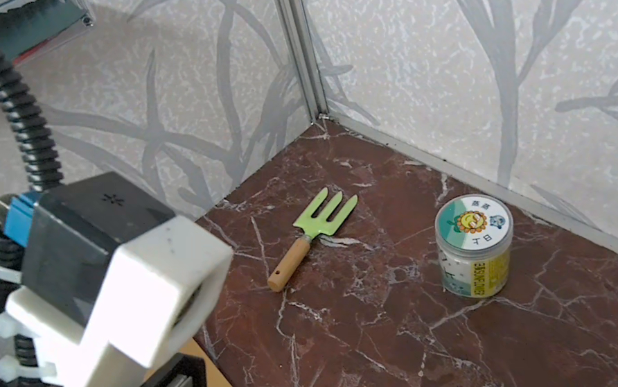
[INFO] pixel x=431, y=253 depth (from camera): 0.610 metres.
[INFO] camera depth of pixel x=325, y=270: 0.636 metres.
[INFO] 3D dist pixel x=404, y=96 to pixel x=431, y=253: 0.254 metres.
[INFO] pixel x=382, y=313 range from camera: 0.565 metres.
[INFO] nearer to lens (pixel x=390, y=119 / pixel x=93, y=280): Pixel x=93, y=280.
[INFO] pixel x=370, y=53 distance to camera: 0.751 metres.
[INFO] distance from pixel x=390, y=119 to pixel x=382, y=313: 0.351 metres.
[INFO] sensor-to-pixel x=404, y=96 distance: 0.748 metres.
